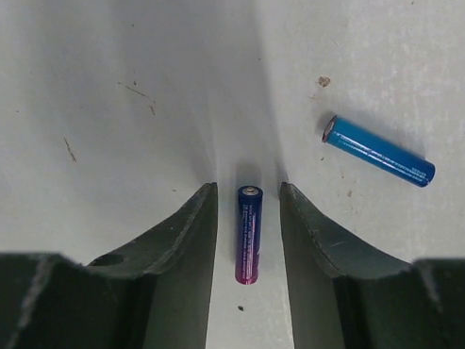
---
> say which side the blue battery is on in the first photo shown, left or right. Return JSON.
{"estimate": "right"}
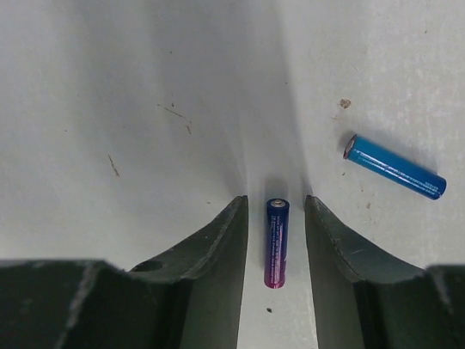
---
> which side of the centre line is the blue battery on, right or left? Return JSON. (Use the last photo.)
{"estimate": "right"}
